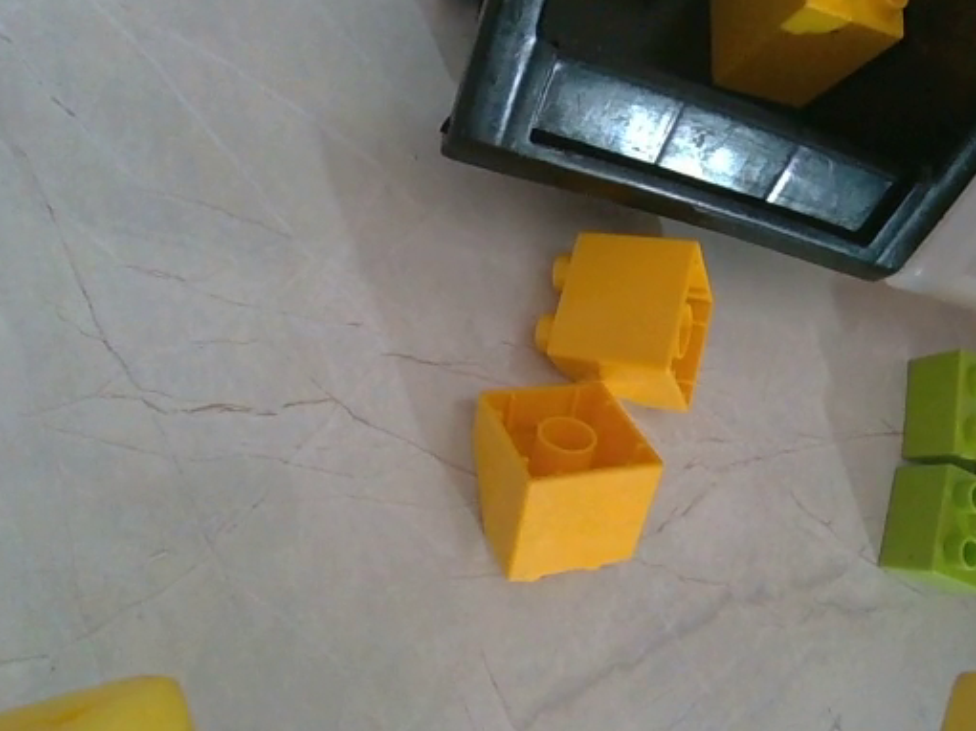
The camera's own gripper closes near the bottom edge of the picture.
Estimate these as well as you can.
[INFO] the yellow lego located at [628, 328] or the yellow brick located at [793, 31] closer to end-of-arm tool: The yellow lego.
